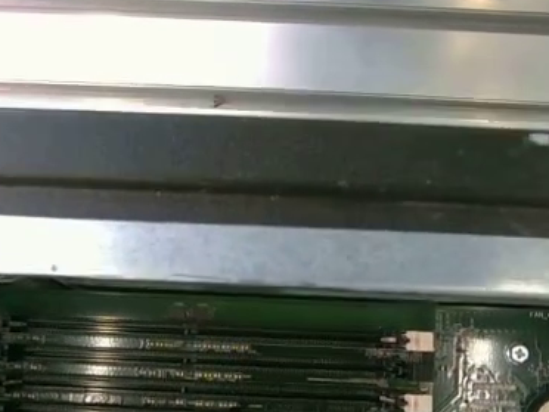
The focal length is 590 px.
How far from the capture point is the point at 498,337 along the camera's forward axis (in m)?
0.209

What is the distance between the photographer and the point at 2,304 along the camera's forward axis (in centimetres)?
20.4

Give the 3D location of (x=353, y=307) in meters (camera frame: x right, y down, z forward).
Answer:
(0.028, 0.036, 0.207)

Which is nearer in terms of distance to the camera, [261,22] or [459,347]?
[459,347]

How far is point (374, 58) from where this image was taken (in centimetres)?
25.5

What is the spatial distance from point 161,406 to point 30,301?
60 millimetres

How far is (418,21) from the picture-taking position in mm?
260

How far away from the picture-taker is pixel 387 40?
0.844ft

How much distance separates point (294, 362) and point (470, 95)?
0.134 m

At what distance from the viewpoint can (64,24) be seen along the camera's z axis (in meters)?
0.254

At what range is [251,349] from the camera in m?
0.204

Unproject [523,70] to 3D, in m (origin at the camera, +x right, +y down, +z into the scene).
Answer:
(0.104, -0.056, 0.254)

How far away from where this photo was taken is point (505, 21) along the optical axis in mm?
260

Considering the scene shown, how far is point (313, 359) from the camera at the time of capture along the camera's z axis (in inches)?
8.02

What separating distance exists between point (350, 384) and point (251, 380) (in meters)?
0.035

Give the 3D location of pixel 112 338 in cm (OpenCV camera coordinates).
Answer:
(-5.8, 4.7, 20.4)

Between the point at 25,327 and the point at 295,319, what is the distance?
9.6cm

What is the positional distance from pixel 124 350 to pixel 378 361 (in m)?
0.090

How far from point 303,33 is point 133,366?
0.154 metres

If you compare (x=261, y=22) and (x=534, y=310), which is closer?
(x=534, y=310)
